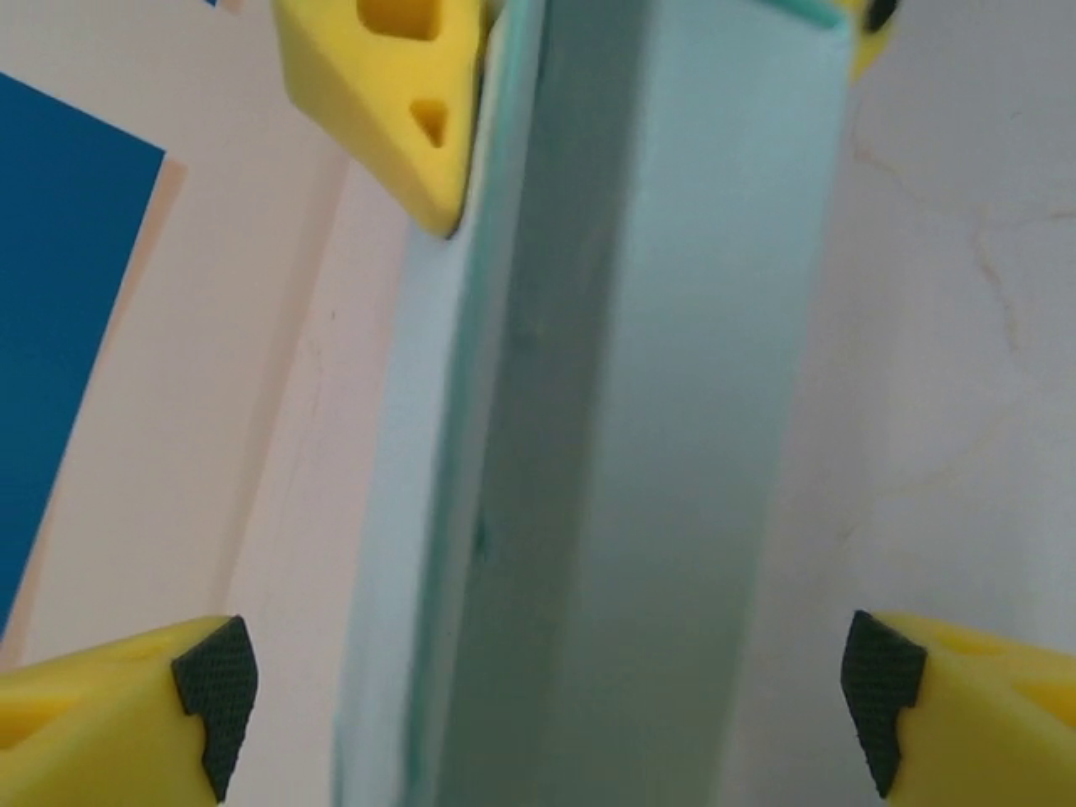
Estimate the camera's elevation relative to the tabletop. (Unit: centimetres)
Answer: 18.6 cm
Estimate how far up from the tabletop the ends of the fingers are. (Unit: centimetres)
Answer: 11.6 cm
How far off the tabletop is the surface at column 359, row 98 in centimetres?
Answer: 16.0 cm
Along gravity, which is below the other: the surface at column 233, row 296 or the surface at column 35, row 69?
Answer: The surface at column 233, row 296
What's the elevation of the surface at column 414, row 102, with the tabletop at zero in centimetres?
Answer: 15.4 cm
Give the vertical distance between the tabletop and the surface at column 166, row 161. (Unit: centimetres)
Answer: 12.3 cm
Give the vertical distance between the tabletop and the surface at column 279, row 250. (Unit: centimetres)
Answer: 2.9 cm
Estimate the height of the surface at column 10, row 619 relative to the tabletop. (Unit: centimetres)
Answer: 12.5 cm
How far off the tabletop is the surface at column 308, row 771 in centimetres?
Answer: 0.0 cm
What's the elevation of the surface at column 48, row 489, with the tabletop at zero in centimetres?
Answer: 12.8 cm
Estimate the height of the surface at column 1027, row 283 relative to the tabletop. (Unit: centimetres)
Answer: 0.0 cm
